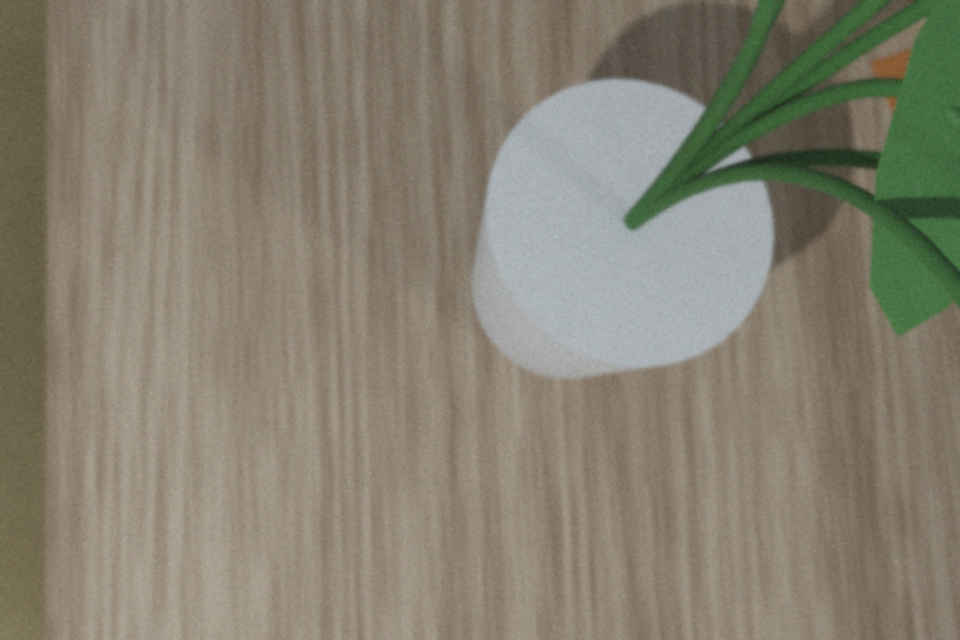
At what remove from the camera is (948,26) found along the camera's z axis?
370 millimetres

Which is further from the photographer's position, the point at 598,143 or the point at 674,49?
the point at 674,49

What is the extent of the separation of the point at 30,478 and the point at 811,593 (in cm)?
91.2

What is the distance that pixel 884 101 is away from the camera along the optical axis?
63.3cm

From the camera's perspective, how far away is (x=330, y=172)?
58.5cm

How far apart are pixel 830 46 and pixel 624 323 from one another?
133mm

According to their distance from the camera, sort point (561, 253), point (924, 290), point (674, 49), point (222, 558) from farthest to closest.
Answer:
point (674, 49) > point (222, 558) > point (561, 253) > point (924, 290)

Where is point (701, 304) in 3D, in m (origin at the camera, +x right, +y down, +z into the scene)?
(0.060, -0.004, 0.523)

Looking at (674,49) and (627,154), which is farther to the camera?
(674,49)

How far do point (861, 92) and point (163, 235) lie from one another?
0.246 meters

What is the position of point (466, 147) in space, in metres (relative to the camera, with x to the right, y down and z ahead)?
(-0.004, -0.053, 0.597)

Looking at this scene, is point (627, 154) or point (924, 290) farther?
point (627, 154)

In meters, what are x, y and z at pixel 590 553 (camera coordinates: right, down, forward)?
(0.033, 0.069, 0.575)

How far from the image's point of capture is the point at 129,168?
0.572 meters

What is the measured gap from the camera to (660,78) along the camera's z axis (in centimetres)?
61.7

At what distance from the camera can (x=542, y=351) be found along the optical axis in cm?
53.9

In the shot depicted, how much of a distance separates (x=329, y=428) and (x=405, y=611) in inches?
2.26

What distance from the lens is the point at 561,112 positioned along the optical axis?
527mm

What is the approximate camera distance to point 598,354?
1.682 feet

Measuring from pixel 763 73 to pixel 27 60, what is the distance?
0.954 metres

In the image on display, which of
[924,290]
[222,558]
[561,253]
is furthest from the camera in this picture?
[222,558]

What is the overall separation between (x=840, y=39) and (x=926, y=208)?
0.145ft

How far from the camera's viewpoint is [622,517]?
1.903 feet
